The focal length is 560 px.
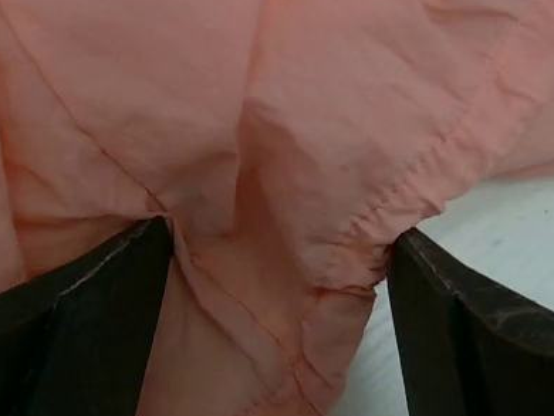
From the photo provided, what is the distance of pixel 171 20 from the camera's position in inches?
4.27

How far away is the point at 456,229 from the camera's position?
0.17m

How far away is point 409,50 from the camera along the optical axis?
0.12 metres

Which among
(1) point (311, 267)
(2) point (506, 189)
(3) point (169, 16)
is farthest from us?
(2) point (506, 189)

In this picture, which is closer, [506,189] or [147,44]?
[147,44]

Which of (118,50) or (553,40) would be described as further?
(553,40)

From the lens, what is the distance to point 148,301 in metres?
0.14

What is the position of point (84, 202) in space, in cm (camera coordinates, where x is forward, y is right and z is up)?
(11.9, -4.1, 0.1)

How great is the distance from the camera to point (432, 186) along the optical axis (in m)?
0.13

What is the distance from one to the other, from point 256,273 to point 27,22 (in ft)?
0.25

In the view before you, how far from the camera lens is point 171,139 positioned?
11.4 centimetres

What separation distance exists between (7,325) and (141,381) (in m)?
0.06

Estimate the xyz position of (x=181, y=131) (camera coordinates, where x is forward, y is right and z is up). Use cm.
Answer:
(11.4, -2.0, 1.6)

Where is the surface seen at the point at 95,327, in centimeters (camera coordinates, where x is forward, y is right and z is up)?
(10.3, -3.3, -2.1)

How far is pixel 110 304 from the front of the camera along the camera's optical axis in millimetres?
110

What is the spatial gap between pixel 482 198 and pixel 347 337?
0.07 meters

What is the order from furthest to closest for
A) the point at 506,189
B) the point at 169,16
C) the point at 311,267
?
the point at 506,189, the point at 311,267, the point at 169,16

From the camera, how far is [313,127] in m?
0.12

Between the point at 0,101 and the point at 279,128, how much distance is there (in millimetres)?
57

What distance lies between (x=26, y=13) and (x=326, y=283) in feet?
0.28

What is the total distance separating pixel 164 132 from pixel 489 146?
0.07m

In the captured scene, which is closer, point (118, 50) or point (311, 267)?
point (118, 50)

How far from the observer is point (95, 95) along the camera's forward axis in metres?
0.11
